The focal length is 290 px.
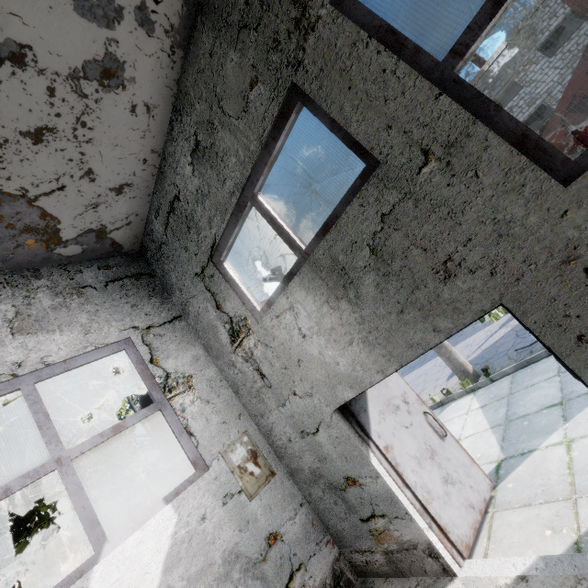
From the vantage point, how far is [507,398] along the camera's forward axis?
6086mm

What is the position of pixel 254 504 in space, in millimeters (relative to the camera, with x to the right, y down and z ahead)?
(-578, 3124, 4355)

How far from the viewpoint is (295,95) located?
309cm

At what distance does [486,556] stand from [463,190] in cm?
411

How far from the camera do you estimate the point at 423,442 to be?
4.09m

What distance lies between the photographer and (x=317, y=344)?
3.74m

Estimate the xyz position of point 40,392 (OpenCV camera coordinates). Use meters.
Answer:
(-6.53, 2.55, 7.59)

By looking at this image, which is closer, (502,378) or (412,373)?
(502,378)

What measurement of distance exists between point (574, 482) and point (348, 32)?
211 inches

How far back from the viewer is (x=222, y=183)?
4.05m

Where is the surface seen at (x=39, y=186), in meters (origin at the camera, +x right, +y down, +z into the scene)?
(-3.46, -1.46, 4.00)

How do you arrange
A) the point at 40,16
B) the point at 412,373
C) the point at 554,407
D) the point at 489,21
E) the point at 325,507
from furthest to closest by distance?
the point at 412,373 → the point at 554,407 → the point at 325,507 → the point at 40,16 → the point at 489,21

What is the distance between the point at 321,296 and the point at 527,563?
3369mm

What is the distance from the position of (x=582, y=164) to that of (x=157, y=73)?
15.2 ft

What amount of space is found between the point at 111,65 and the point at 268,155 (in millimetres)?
2134

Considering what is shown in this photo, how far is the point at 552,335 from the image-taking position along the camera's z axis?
2.23m

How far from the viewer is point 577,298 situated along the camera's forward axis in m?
2.09

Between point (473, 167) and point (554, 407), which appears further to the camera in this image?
point (554, 407)

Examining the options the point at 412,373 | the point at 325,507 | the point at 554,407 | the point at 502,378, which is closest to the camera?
the point at 325,507

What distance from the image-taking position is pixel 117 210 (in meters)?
5.07

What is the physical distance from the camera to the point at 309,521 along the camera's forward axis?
459 centimetres

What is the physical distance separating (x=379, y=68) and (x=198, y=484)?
5327 mm

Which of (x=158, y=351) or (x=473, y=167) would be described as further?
(x=158, y=351)
